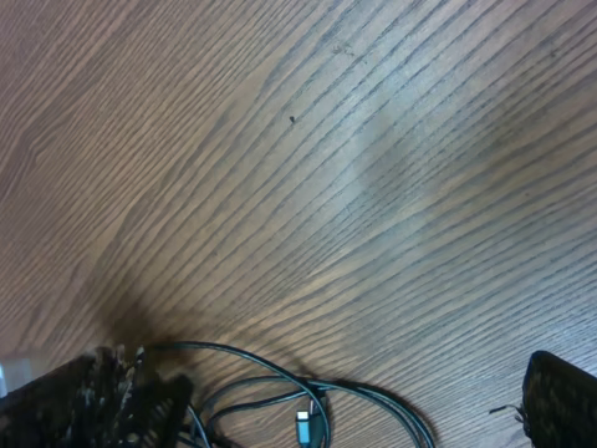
Check whether the distance from the camera to the point at (138, 308) exceeds 0.5m. Return a boolean. False
What's the range from the camera to the point at (163, 391)? About 0.310m
If I'm looking through this camera, how far away is the point at (355, 311)? About 0.274m
From the camera's point of view, which is nearer: the point at (366, 418) or the point at (127, 355)? The point at (366, 418)
Can you estimate how far the point at (285, 151) is from the point at (366, 418)? About 0.203m
What's the distance to the point at (285, 151) from the camera position? About 0.260m
How distant is the point at (163, 391) from the point at (127, 355)? About 0.071m
Checking: how far is the point at (355, 311) from the point at (138, 308)? About 0.182m
